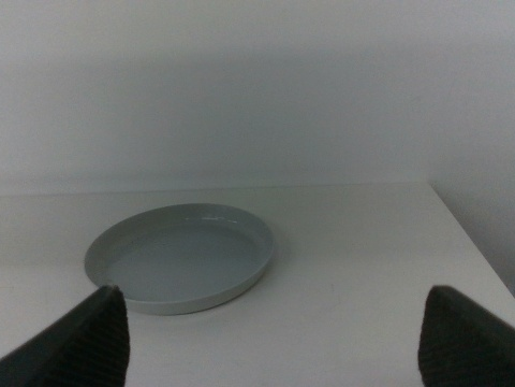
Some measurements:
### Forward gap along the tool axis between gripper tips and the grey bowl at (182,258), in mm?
339 mm

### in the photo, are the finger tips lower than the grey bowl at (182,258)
yes

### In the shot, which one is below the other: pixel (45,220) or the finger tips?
the finger tips

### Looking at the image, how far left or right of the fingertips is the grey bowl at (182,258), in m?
left by 0.075 m

